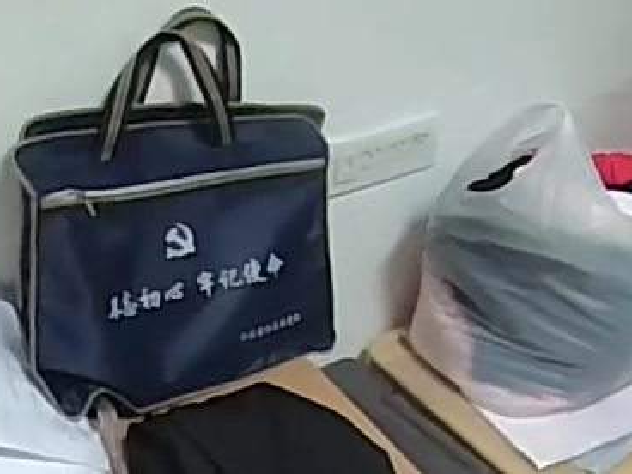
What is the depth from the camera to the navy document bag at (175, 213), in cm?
101.6
